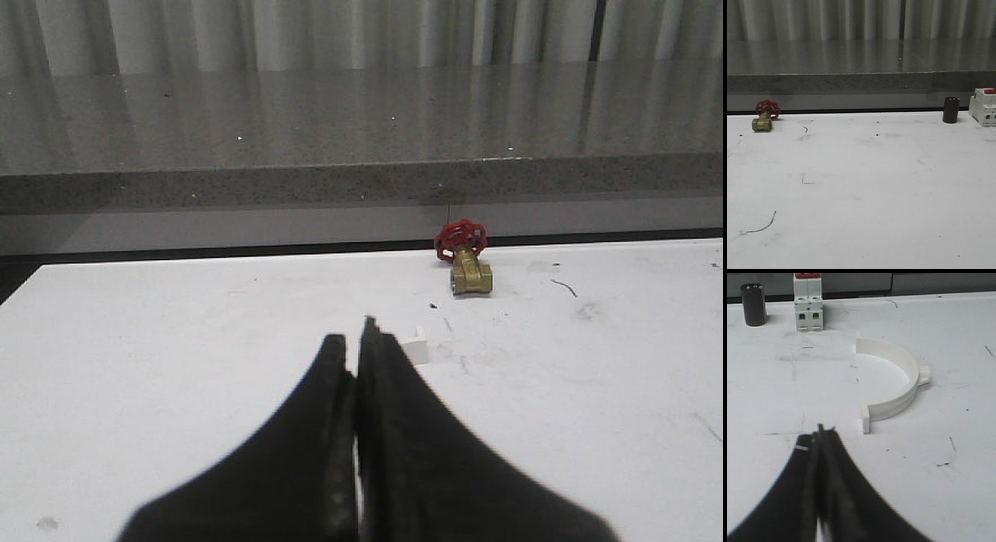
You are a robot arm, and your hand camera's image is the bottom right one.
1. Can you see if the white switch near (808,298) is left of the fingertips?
yes
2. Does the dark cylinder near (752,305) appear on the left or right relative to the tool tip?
Left for the dark cylinder near (752,305).
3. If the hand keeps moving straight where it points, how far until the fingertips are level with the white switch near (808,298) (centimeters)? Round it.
37cm or so.
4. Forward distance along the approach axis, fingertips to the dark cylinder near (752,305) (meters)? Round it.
It's 0.38m.
